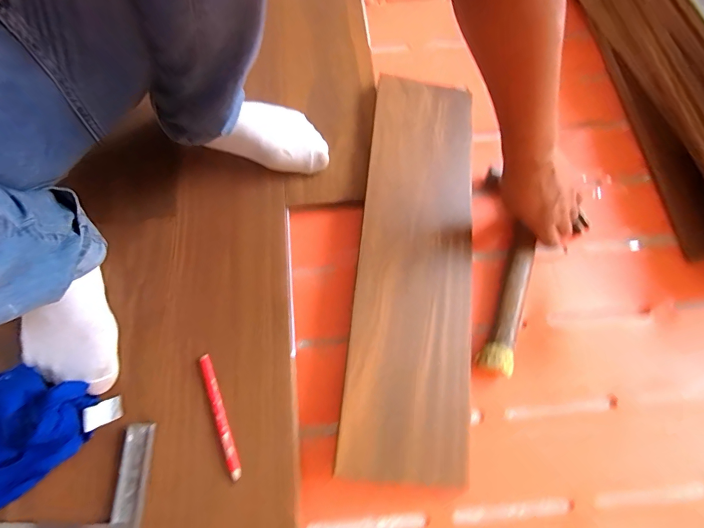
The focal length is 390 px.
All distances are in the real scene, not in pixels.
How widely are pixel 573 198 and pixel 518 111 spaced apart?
158 mm

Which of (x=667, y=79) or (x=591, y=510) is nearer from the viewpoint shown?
(x=591, y=510)

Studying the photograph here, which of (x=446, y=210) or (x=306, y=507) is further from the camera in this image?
(x=446, y=210)

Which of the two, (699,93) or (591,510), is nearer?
(591,510)

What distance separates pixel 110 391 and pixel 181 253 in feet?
0.618

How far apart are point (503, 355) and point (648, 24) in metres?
0.560

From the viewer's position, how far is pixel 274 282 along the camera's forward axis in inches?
20.27

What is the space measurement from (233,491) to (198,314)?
21.0 cm

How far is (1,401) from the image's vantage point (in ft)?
1.344

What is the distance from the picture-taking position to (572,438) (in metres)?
0.459

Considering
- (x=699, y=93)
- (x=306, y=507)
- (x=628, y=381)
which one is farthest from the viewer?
(x=699, y=93)

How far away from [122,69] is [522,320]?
535mm

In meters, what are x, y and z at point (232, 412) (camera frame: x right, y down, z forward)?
(-0.139, 0.173, 0.449)

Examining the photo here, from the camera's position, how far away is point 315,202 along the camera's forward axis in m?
0.551

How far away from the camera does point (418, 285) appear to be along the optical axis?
49.1 centimetres

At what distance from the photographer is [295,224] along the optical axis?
545 millimetres

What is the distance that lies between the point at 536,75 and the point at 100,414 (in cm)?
57.7

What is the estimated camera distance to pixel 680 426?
17.82 inches

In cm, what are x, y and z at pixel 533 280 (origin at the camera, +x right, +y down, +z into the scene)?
(24.3, 2.1, 51.8)

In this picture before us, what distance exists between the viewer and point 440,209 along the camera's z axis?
1.776 ft

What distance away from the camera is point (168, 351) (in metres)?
0.475

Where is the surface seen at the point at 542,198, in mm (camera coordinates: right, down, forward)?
(222, -76, 451)

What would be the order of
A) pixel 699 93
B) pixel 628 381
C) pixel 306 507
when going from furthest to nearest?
pixel 699 93, pixel 628 381, pixel 306 507
